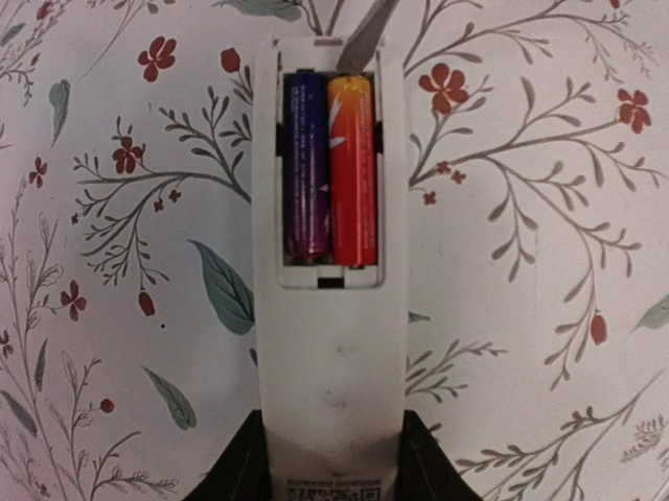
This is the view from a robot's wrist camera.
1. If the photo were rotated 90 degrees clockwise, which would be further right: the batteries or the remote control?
the batteries
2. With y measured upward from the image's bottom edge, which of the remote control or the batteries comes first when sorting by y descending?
the batteries
